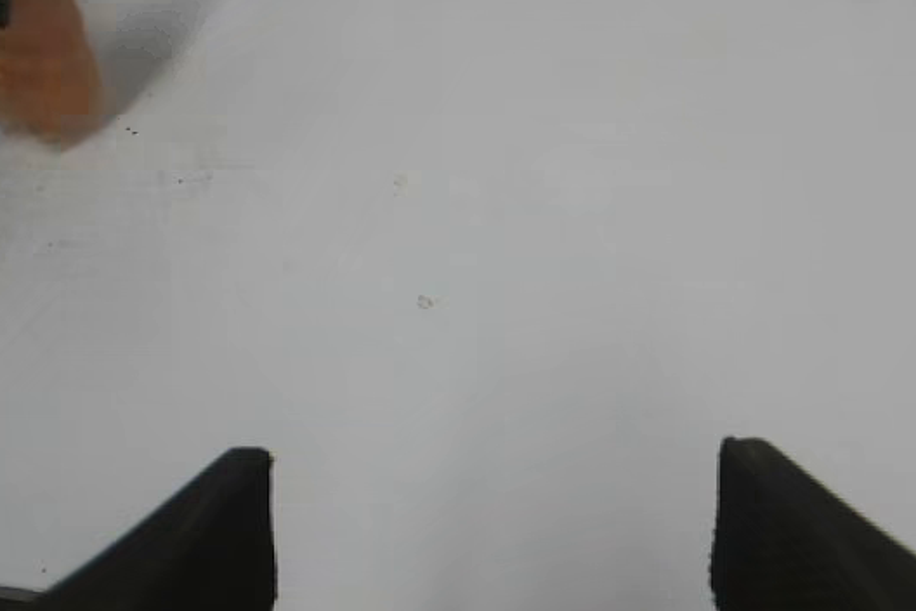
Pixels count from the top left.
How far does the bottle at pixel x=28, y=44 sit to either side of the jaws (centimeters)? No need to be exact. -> 23 cm to the left
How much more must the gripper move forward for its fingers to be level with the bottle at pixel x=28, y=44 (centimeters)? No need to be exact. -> Around 35 cm
